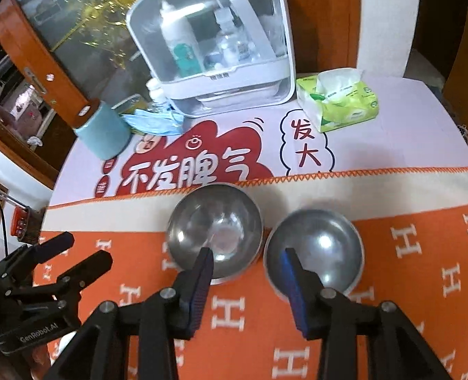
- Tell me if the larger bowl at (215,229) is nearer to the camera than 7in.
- no
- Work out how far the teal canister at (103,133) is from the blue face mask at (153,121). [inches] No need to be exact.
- Between the teal canister at (103,133) and the blue face mask at (153,121), the distance is 5in.
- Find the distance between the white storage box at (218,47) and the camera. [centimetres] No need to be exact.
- The distance between the lens and the white storage box at (218,47) is 31cm.
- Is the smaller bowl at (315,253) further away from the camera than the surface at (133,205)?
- no
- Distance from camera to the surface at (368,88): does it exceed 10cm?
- yes
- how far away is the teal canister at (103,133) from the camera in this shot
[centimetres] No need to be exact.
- The camera is separated from the teal canister at (103,133) by 40cm.
